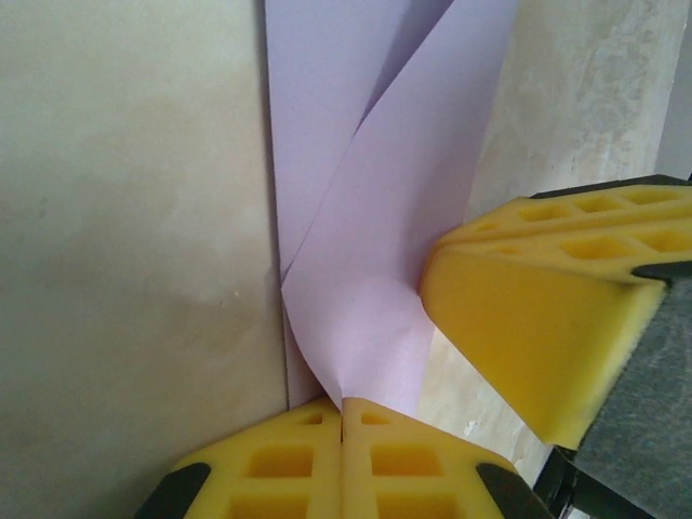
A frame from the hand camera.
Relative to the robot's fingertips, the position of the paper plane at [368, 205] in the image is higher.
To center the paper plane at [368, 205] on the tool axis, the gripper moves 5 mm right and 44 mm up.
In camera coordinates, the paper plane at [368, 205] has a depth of 88 mm.
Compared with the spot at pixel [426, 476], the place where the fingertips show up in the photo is higher.
